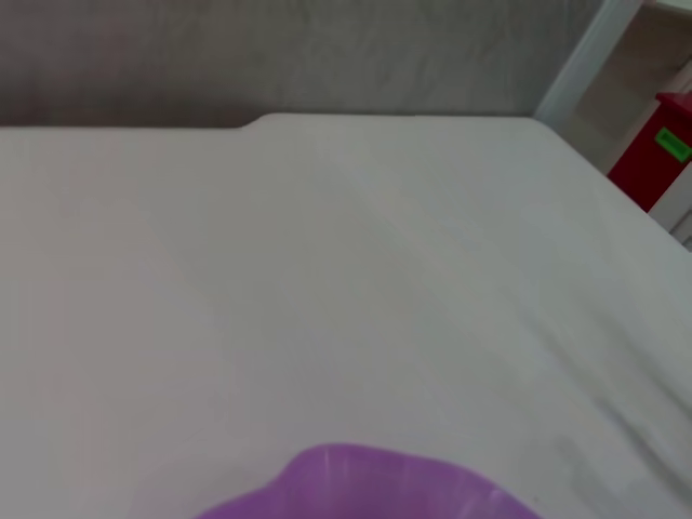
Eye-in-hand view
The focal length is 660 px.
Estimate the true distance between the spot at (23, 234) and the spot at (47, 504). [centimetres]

16.0 cm.

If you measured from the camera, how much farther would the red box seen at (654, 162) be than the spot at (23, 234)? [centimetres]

82.2 cm.

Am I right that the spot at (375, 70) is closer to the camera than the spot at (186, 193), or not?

No.

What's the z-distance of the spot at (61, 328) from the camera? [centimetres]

32.8 cm.

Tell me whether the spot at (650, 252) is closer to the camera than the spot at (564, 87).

Yes.

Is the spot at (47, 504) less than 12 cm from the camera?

No.

